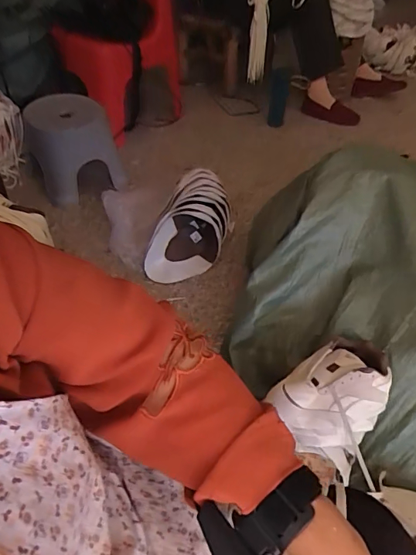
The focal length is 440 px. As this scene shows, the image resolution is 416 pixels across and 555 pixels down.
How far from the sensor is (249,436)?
0.301 meters

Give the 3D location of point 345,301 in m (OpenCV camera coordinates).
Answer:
(0.265, 0.047, 0.840)

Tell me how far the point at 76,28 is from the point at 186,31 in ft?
1.534

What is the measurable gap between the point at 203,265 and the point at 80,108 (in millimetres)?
579

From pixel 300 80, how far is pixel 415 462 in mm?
1201

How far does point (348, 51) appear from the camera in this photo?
1.418 m

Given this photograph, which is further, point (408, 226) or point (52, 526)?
point (408, 226)

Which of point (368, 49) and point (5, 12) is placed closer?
point (5, 12)

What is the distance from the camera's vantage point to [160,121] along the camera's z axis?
1546 millimetres

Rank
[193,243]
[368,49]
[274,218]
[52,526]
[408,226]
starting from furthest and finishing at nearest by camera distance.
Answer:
1. [368,49]
2. [193,243]
3. [274,218]
4. [408,226]
5. [52,526]

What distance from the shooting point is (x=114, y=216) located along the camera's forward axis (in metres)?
1.199

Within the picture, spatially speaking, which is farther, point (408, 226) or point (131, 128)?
point (131, 128)

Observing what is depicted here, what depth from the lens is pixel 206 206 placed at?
1.147m

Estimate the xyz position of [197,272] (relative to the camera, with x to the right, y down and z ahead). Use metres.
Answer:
(-0.027, -0.013, 1.142)

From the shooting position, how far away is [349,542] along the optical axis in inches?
10.58

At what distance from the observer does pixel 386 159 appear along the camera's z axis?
2.837 ft

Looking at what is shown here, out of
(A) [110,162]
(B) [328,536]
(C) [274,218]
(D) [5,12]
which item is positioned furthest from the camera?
(D) [5,12]

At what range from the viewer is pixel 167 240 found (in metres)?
1.146

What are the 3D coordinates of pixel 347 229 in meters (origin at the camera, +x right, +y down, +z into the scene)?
(0.276, -0.094, 0.859)

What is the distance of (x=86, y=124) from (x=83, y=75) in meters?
0.304

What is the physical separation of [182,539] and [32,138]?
1.222 m

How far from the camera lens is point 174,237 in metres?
1.143

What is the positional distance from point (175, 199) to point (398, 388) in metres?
0.705
